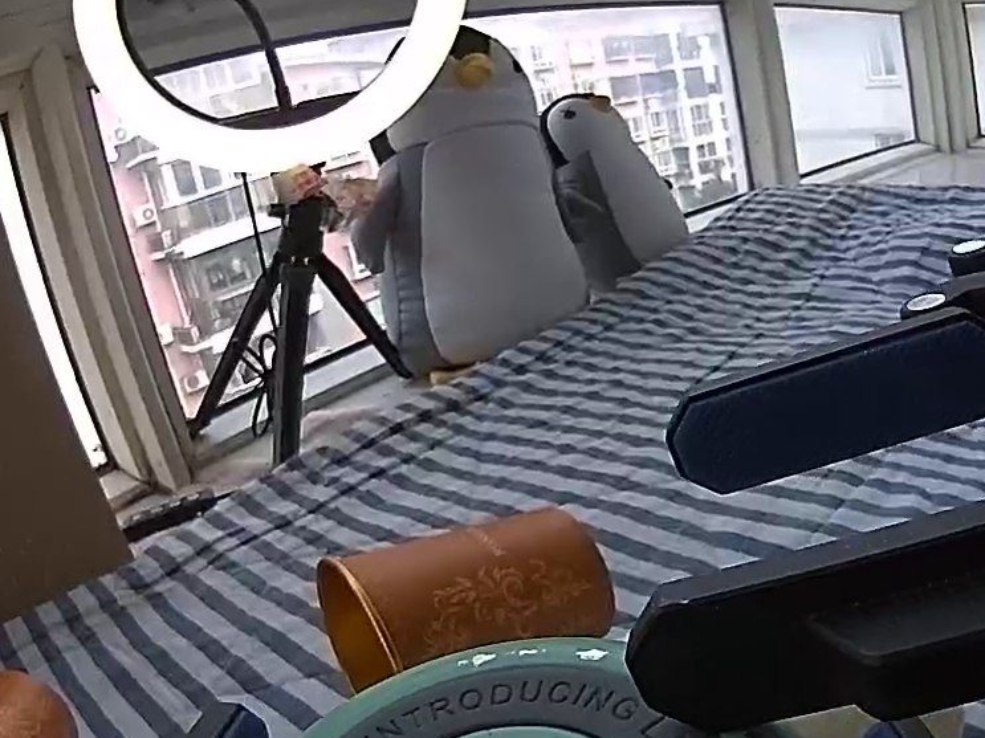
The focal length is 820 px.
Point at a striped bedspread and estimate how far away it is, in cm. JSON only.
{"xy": [617, 365], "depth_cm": 55.9}
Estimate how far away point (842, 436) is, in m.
0.121
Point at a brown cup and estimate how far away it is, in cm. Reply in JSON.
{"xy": [529, 574], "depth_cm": 25.9}
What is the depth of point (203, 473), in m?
0.572
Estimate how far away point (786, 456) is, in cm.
12.4
